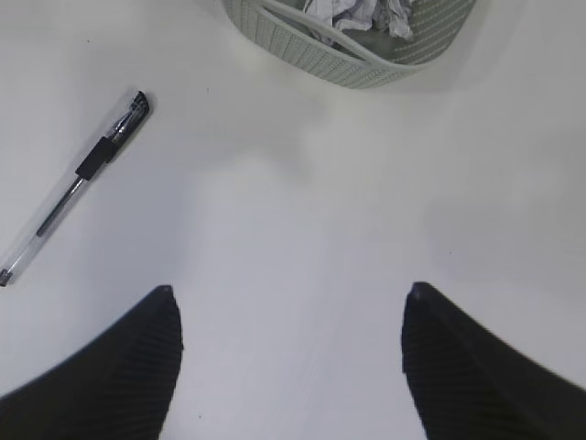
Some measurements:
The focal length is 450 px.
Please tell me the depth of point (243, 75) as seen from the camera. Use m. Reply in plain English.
Point (243, 75) has a depth from the camera of 0.320 m.
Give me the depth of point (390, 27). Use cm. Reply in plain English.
From the lens, point (390, 27) is about 30.1 cm away.
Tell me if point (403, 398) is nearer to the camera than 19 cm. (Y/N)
N
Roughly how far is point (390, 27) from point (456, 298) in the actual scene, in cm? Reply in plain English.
The real-world distance between point (390, 27) and point (456, 298) is approximately 20.3 cm.
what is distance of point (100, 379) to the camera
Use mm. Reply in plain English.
In this image, the depth of point (100, 379) is roughly 76 mm.
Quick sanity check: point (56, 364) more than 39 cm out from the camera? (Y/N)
N
